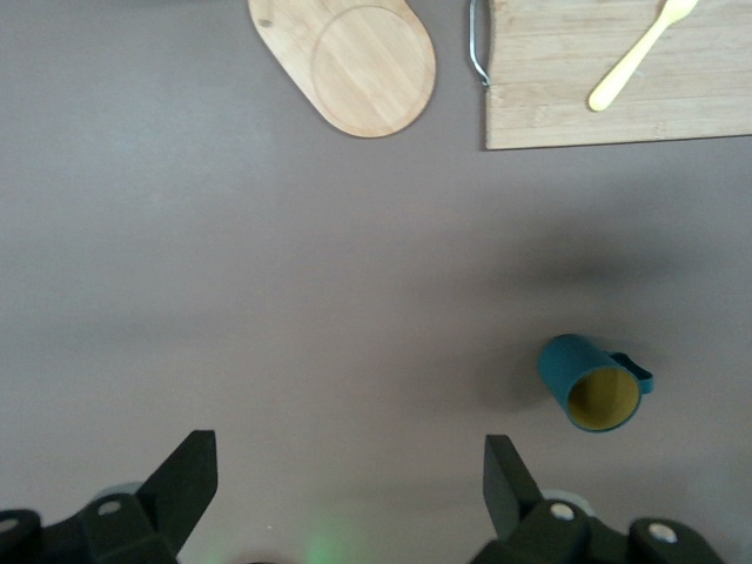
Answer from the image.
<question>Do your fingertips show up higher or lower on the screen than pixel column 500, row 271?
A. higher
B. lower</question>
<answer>B</answer>
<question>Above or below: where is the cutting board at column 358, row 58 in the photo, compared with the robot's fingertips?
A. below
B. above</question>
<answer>B</answer>
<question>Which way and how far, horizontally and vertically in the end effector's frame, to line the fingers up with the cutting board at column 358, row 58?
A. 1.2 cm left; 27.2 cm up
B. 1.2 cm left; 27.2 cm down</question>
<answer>A</answer>
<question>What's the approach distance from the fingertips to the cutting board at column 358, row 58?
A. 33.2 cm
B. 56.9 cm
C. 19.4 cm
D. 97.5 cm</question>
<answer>A</answer>
